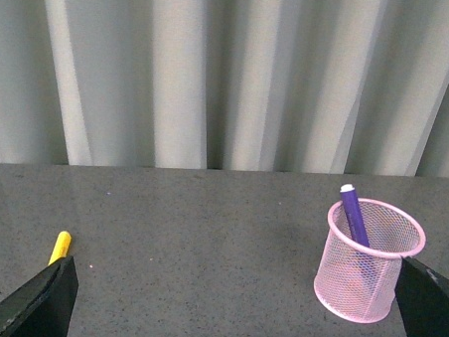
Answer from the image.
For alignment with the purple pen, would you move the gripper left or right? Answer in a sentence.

To line up with the purple pen, the gripper must shift right.

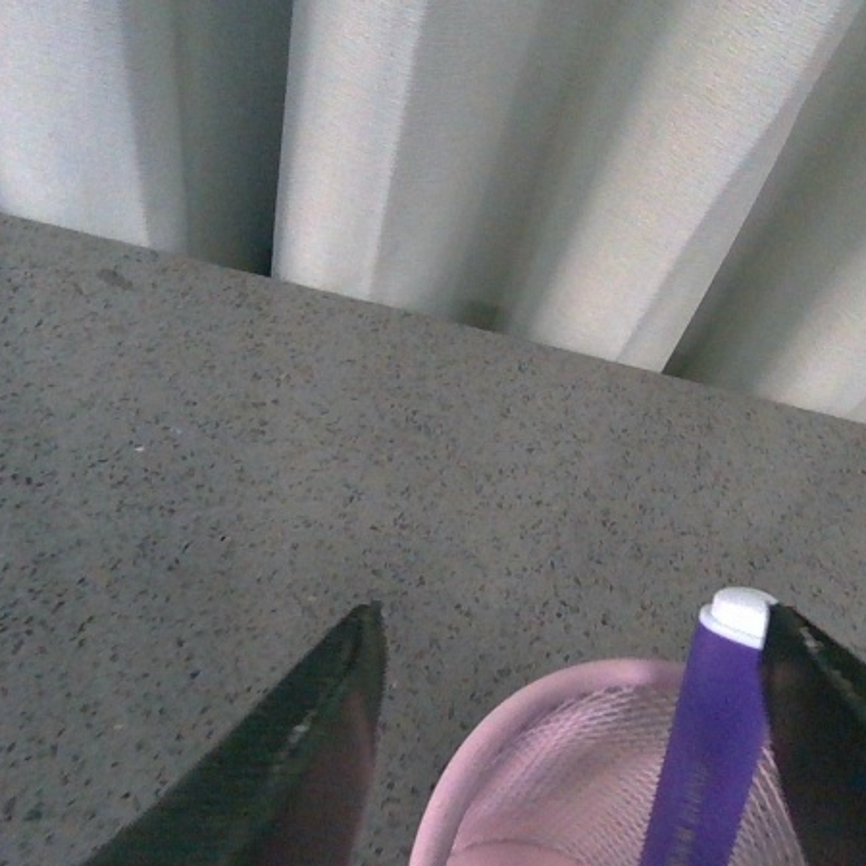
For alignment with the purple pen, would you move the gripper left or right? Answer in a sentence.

To line up with the purple pen, the gripper must shift right.

